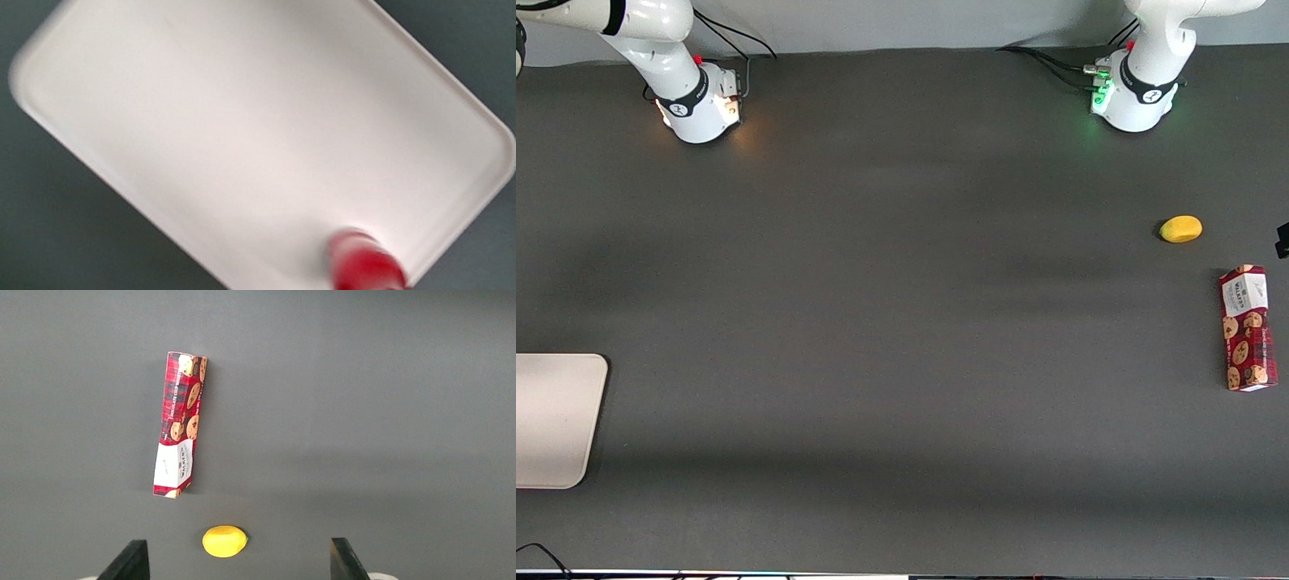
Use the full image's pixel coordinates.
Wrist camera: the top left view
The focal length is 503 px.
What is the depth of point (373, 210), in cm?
44.2
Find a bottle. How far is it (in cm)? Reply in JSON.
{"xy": [366, 279], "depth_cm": 33.2}
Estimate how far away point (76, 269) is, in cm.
43.4
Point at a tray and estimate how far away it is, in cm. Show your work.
Position in the image: (235, 122)
Endpoints: (174, 241), (379, 7)
Size in the image = sqrt((379 - 174)^2 + (241 - 7)^2) = 311 px
Physical size ≈ 26.7 cm
Depth = focal length * physical size / size in the image = 503 * 26.7 / 311 = 43.2 cm
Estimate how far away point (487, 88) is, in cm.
44.1
